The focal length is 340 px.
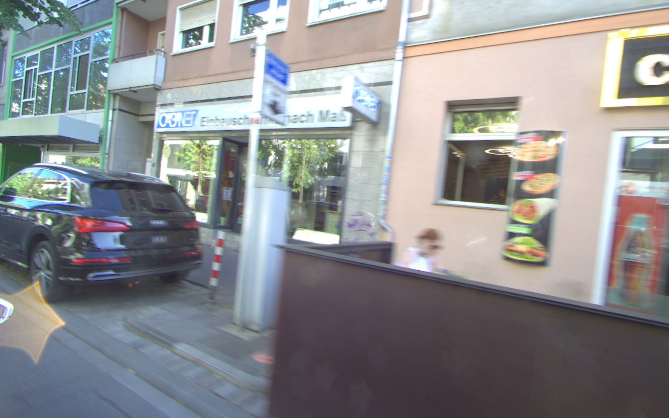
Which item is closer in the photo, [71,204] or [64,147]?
[71,204]

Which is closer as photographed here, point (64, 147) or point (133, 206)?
point (133, 206)

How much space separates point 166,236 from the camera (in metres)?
4.54

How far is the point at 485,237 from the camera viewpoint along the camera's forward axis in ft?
18.6

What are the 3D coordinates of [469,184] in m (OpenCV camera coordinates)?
(4.27, -1.05, 11.03)

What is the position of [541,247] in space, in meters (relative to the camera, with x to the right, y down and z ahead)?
(3.08, 0.42, 5.15)

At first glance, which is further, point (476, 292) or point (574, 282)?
point (476, 292)

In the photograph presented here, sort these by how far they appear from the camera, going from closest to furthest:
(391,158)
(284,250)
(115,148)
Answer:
(284,250) → (391,158) → (115,148)

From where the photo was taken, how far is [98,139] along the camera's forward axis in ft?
38.6

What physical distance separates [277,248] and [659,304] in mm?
5014

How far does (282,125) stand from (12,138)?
1620 cm

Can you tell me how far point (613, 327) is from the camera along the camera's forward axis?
478 centimetres

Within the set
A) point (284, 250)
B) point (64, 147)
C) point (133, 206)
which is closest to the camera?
point (284, 250)

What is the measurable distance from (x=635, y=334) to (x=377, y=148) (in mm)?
4738

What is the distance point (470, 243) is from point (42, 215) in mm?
6040

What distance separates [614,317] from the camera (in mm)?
4777

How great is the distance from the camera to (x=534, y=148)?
17.1 feet

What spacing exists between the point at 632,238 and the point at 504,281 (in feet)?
5.72

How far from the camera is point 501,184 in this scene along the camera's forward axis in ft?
34.8

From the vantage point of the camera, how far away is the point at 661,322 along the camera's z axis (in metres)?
4.52

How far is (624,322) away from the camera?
4726mm

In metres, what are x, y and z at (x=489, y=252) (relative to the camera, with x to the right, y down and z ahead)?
(2.50, 0.53, 5.61)

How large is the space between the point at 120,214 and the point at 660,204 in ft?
22.8
